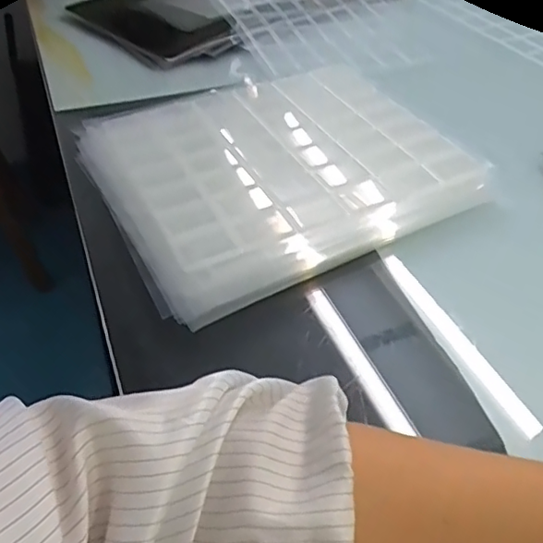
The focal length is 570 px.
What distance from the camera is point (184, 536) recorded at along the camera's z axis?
0.681ft

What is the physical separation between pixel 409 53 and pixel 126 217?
0.424 m

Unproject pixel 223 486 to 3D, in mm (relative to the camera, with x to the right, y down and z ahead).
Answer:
(-18, 80, 213)

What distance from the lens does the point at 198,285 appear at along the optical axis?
370 millimetres

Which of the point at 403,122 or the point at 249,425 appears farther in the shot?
the point at 403,122

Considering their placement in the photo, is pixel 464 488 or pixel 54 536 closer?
pixel 54 536

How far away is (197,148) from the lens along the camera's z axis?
0.478 meters

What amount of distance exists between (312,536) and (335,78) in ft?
1.552

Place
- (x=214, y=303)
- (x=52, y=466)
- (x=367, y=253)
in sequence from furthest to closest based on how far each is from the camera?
(x=367, y=253)
(x=214, y=303)
(x=52, y=466)

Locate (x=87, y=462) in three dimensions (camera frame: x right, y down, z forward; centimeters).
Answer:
(-6.7, 6.9, 20.9)

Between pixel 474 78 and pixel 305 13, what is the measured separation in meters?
0.246

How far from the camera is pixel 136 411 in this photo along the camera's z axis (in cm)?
21.9

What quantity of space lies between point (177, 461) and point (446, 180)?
1.086ft

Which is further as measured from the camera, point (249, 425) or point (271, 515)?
point (249, 425)

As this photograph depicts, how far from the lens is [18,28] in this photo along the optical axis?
4.323ft

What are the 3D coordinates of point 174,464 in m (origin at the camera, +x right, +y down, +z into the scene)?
(-0.035, 0.070, 0.209)

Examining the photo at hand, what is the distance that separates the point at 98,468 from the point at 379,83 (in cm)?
48.2

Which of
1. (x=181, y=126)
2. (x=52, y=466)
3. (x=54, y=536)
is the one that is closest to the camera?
(x=54, y=536)

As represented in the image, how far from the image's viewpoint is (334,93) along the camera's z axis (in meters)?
0.538

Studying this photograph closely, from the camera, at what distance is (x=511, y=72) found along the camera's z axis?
635mm

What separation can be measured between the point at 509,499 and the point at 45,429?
17.6 cm

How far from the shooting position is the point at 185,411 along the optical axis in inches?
8.71

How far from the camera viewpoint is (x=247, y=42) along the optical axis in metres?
0.665
